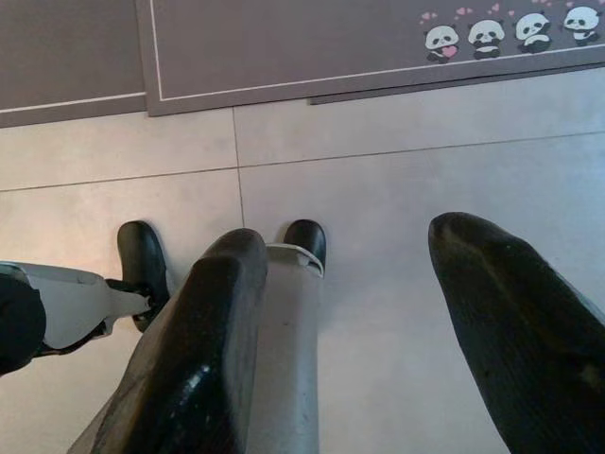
### How far off is pixel (520, 49) from the panda mat at (312, 47)?
(a) 562 mm
(b) 173 mm
(c) 96 mm
(d) 312 mm
(d) 312 mm

### How far off is pixel (225, 49) from pixel (377, 405)?
(a) 949 mm
(b) 1425 mm
(c) 632 mm
(d) 420 mm
(c) 632 mm

### How far off is pixel (44, 186) from pixel (184, 219)?
(a) 451 mm
(b) 261 mm
(b) 261 mm

### How far off is pixel (485, 270) from pixel (498, 14)?
(a) 141 mm
(b) 298 mm
(c) 630 mm
(d) 1332 mm
(c) 630 mm

### Work out how far the panda mat at (312, 47) is from the camera's viewpoint.
(a) 1233 mm
(b) 285 mm
(c) 593 mm
(c) 593 mm

### Is the camera closer to pixel (485, 270) than to pixel (225, 49)?
(a) Yes
(b) No
(a) Yes

